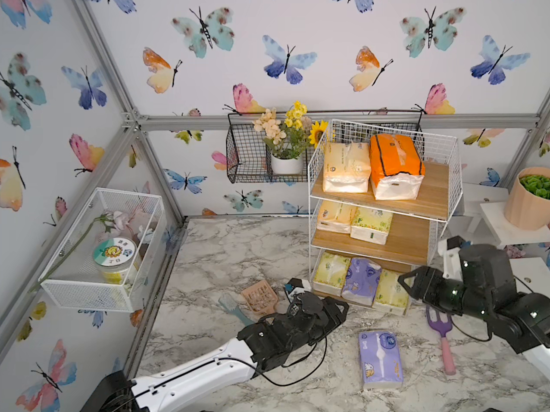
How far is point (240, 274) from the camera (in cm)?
107.4
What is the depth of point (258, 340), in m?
0.57
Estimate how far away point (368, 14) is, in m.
0.77
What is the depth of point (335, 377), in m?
0.86
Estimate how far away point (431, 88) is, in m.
0.91
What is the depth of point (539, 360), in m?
0.45
